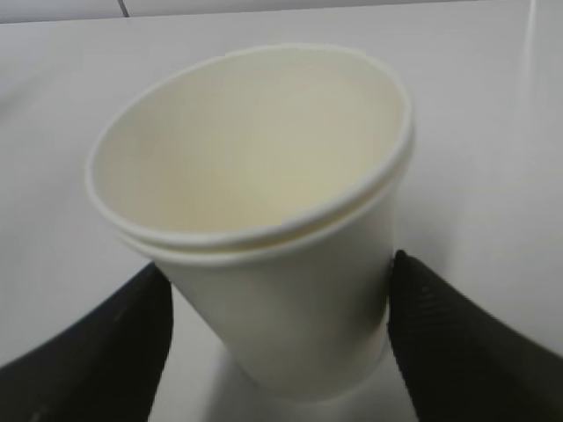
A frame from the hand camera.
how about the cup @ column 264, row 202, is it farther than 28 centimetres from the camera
no
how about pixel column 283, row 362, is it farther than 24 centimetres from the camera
no
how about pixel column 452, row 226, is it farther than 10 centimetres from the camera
yes
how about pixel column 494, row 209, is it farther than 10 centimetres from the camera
yes
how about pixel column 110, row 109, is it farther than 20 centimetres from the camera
yes
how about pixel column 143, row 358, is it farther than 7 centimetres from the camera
yes
